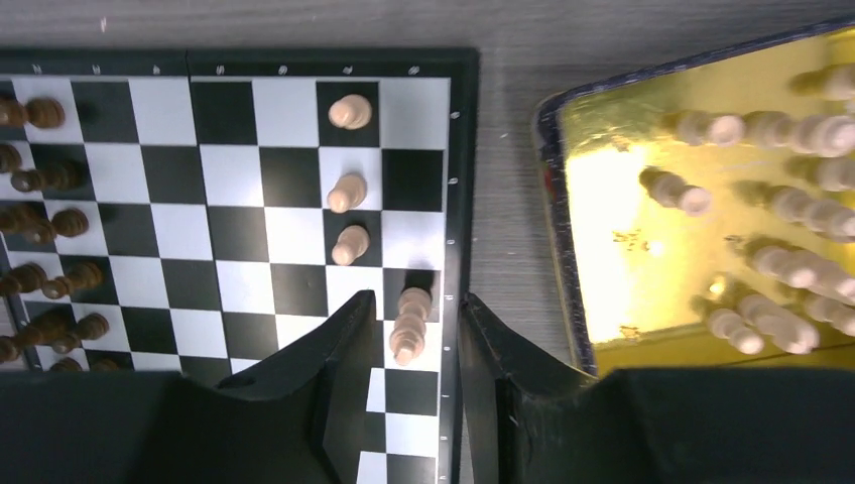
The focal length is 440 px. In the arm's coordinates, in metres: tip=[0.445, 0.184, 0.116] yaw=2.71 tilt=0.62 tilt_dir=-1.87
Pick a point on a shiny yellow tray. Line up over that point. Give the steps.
Shiny yellow tray: pixel (663, 269)
Where the gripper would land: (430, 241)
Offset right in the picture ≈ 0.126 m
Offset up in the picture ≈ -0.017 m
Picture right, in the arm's axes = (cos(yaw), sin(yaw)) = (cos(2.71), sin(2.71)) = (-0.908, 0.418)
Picture up, in the arm's axes = (-sin(yaw), cos(yaw)) = (-0.418, -0.908)
Move = offset right * picture right + offset up * picture up = 0.126 * (-0.908, 0.418) + (-0.017) * (-0.418, -0.908) = (-0.107, 0.068) m
New position = tip + move = (0.445, 0.184) + (-0.107, 0.068) = (0.338, 0.252) m
Distance to move = sqrt((-0.107)^2 + 0.068^2) = 0.127 m
Lined up before the move (within 0.02 m)? 0.127 >= 0.02, so no
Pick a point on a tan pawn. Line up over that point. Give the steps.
Tan pawn: pixel (346, 197)
Where the gripper would land: (430, 241)
Offset right in the picture ≈ -0.036 m
Offset up in the picture ≈ 0.026 m
Picture right, in the arm's axes = (cos(yaw), sin(yaw)) = (cos(2.71), sin(2.71)) = (-0.908, 0.418)
Picture up, in the arm's axes = (-sin(yaw), cos(yaw)) = (-0.418, -0.908)
Move = offset right * picture right + offset up * picture up = -0.036 * (-0.908, 0.418) + 0.026 * (-0.418, -0.908) = (0.022, -0.039) m
New position = tip + move = (0.445, 0.184) + (0.022, -0.039) = (0.467, 0.145) m
Distance to move = sqrt(0.022^2 + (-0.039)^2) = 0.045 m
Lined up before the move (within 0.02 m)? 0.045 >= 0.02, so no
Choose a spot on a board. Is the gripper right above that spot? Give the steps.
Board: pixel (203, 141)
Where the gripper would land: (430, 241)
Offset right in the picture ≈ -0.117 m
Offset up in the picture ≈ 0.051 m
Picture right, in the arm's axes = (cos(yaw), sin(yaw)) = (cos(2.71), sin(2.71)) = (-0.908, 0.418)
Picture up, in the arm's axes = (-sin(yaw), cos(yaw)) = (-0.418, -0.908)
Move = offset right * picture right + offset up * picture up = -0.117 * (-0.908, 0.418) + 0.051 * (-0.418, -0.908) = (0.085, -0.095) m
New position = tip + move = (0.445, 0.184) + (0.085, -0.095) = (0.530, 0.089) m
Distance to move = sqrt(0.085^2 + (-0.095)^2) = 0.127 m
Lined up (within 0.02 m)? 0.127 >= 0.02, so no
